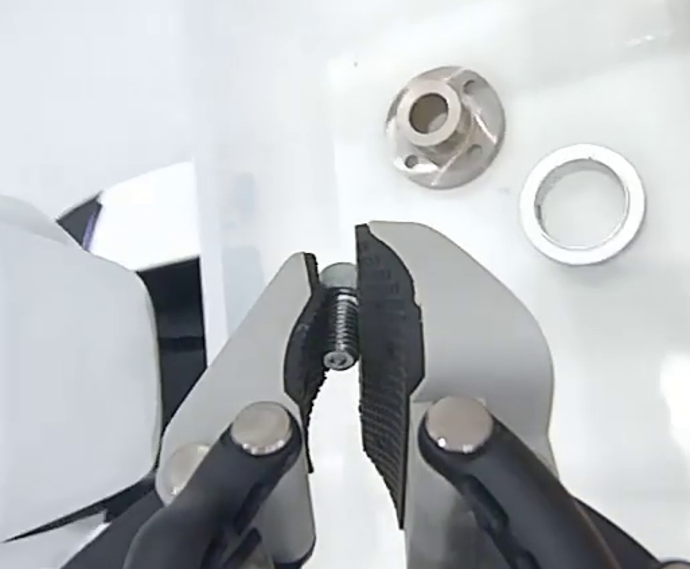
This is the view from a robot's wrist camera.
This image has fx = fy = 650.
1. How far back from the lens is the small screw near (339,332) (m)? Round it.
The depth is 0.13 m.
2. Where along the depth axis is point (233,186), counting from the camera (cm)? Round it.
That's 26 cm.
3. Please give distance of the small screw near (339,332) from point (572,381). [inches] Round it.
I get 7 in.
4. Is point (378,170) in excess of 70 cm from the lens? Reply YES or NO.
NO
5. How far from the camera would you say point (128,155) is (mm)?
Looks like 1427 mm.
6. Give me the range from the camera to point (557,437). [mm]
It's 261 mm away.
